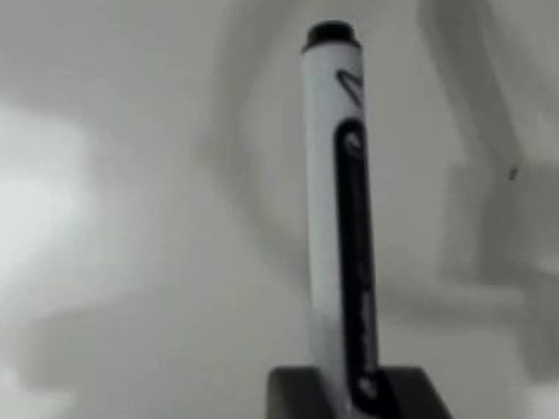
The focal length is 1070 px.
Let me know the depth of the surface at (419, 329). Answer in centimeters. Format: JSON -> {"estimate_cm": 28.2}
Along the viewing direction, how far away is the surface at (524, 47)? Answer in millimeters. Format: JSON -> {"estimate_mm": 262}
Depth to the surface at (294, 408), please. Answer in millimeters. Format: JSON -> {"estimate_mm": 152}
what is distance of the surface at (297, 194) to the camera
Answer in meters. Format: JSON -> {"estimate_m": 0.263}
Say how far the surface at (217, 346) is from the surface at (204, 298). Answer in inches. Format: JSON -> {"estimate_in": 0.6}
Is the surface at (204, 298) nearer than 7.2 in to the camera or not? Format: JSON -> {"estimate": false}
